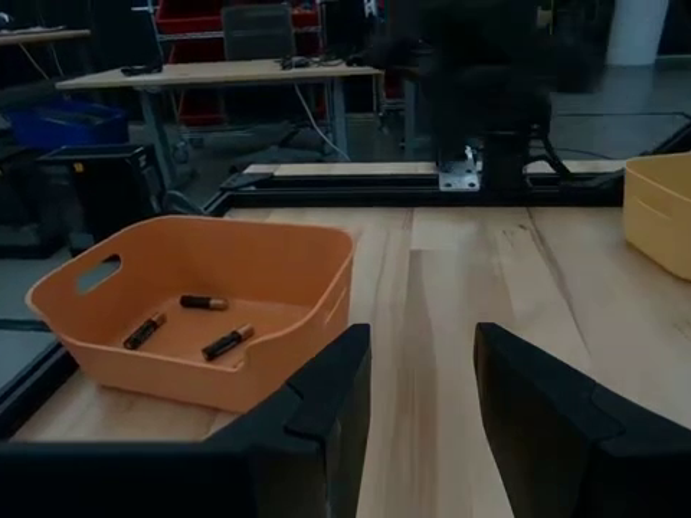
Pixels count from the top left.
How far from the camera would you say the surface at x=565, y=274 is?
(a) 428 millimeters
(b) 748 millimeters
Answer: a
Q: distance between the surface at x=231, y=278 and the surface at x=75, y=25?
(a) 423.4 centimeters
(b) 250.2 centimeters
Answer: a
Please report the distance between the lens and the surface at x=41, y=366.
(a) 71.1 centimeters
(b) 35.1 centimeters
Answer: b
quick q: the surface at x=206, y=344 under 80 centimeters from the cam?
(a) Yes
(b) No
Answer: a
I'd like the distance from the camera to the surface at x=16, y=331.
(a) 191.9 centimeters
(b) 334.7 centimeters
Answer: a
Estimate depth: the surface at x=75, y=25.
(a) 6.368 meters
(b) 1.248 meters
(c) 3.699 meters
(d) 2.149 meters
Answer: c
